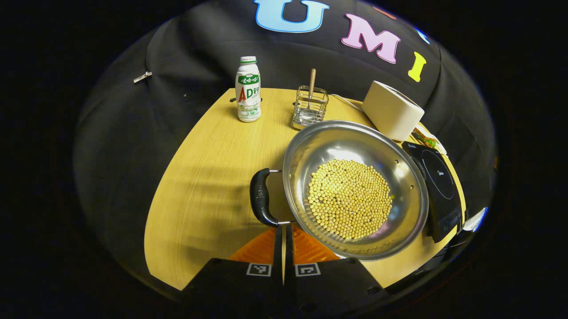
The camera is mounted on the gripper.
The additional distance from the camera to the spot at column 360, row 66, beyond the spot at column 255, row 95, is 192 millimeters.
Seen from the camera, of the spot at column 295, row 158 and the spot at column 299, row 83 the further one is the spot at column 299, row 83.
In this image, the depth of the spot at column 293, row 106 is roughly 455 millimeters.
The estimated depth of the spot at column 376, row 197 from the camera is 232 millimeters.
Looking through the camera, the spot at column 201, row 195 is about 211 millimeters away.
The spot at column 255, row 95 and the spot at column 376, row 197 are 369 millimeters apart.
